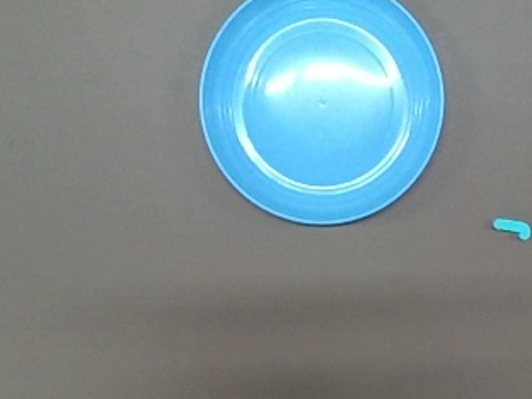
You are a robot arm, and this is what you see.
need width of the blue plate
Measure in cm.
Approximately 19.8 centimeters.

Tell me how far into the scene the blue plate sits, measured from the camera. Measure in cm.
Close to 54.9 centimeters.

